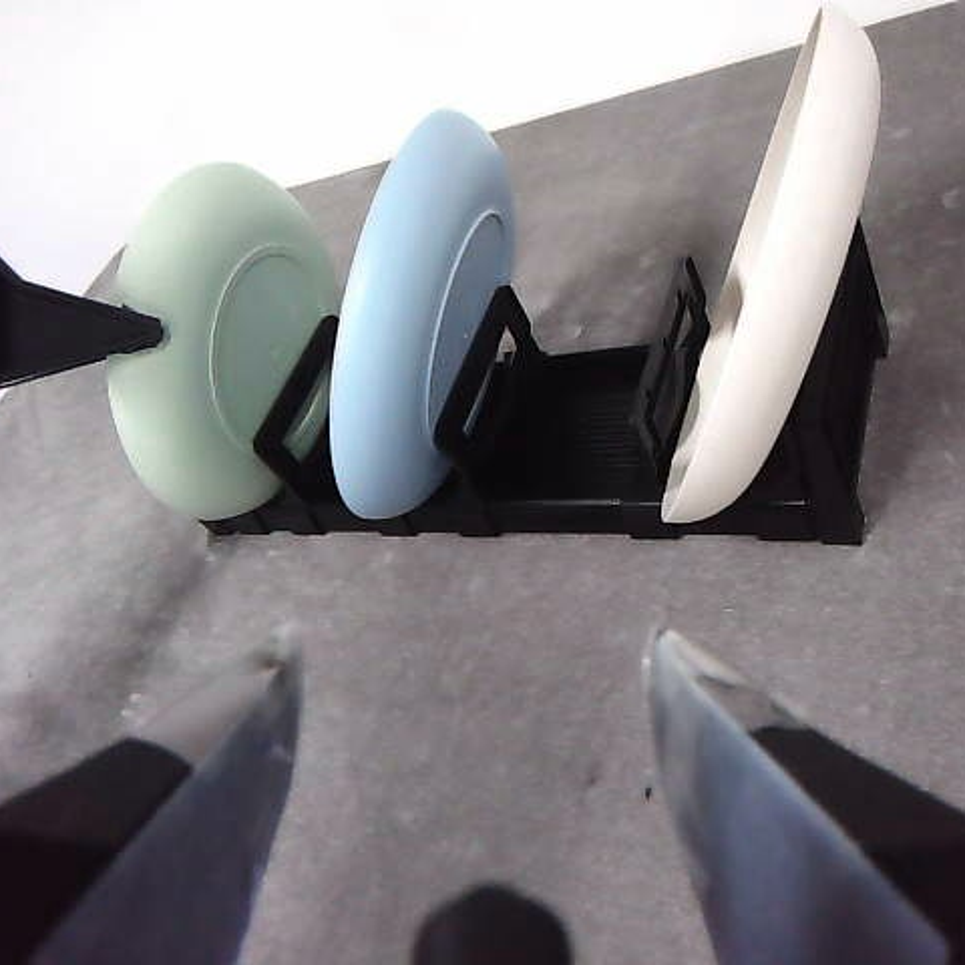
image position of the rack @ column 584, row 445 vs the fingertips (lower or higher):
higher
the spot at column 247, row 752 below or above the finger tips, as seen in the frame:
below
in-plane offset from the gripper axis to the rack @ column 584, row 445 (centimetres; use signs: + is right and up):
(+6, -8)
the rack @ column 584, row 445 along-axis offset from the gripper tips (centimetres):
33
